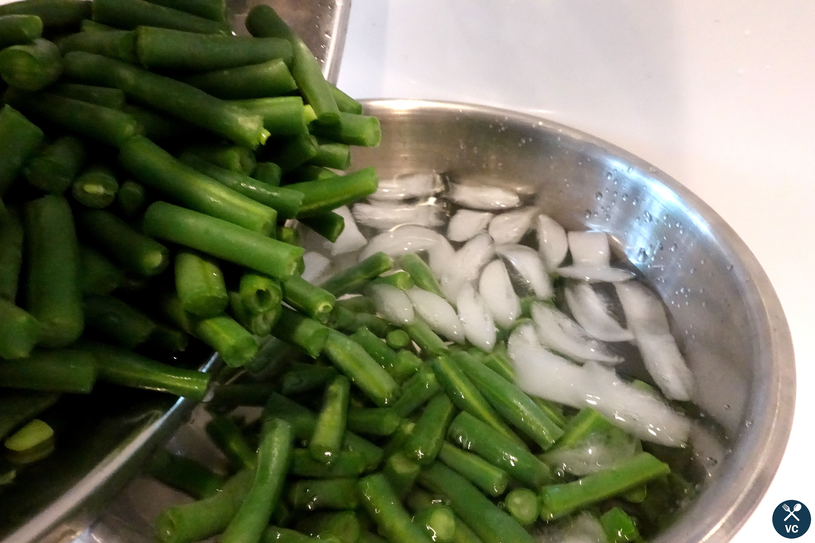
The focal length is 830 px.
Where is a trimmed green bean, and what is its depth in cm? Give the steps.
Pixel: (168, 96)
Opposite edges: (65, 55), (267, 137)
Size in the image = √((267 - 65)² + (137 - 55)²) = 218 px
Actual size ≈ 5.2 cm
Depth = focal length × actual size / size in the image = 830 × 5.2 / 218 = 19.8 cm
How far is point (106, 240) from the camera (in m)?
0.19
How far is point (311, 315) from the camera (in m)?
0.21
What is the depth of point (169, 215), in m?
0.19
